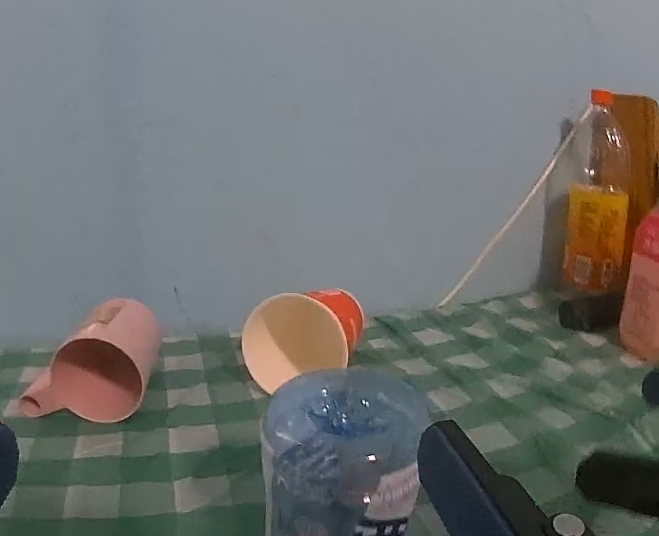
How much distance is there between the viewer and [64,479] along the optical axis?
256mm

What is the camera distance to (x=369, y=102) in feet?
1.585

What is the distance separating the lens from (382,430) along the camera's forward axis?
0.575ft

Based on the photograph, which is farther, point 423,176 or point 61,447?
point 423,176

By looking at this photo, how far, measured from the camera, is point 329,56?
456 millimetres

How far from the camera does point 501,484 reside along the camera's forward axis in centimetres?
8.4

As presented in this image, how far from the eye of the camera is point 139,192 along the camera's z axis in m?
0.432

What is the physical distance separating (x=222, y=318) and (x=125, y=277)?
0.110 m

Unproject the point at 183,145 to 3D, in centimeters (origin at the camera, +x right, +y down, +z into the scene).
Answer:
(-13.6, -11.9, 43.4)

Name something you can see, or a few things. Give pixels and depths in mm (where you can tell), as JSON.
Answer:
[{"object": "checked cloth", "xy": [139, 505], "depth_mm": 248}, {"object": "pink cup", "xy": [105, 371], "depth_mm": 355}, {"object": "clear cup", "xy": [338, 490]}]

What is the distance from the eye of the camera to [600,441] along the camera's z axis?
0.313 meters

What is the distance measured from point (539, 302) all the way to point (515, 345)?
145 millimetres

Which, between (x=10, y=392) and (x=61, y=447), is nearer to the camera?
(x=61, y=447)

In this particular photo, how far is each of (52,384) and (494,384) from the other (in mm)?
370

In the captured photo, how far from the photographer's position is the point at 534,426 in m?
0.341

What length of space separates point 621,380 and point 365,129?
1.182ft

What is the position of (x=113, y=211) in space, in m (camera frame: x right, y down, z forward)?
(-0.206, -0.056, 0.428)

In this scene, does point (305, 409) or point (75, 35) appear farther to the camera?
point (75, 35)
